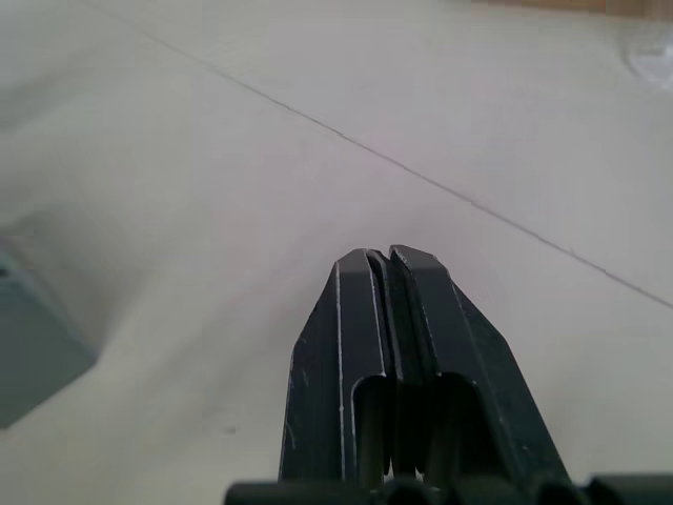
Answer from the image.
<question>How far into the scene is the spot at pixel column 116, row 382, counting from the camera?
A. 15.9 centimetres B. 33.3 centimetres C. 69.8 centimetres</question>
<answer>A</answer>
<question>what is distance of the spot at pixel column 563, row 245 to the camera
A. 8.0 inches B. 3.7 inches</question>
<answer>A</answer>
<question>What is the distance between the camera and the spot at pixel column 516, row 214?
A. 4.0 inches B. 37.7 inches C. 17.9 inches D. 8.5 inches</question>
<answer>D</answer>
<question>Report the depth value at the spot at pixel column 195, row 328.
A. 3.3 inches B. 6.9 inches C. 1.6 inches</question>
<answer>B</answer>
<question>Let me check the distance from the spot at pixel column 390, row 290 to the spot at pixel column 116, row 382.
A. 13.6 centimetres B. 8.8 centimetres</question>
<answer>A</answer>
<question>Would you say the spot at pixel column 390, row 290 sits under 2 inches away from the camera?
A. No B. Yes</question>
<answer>A</answer>
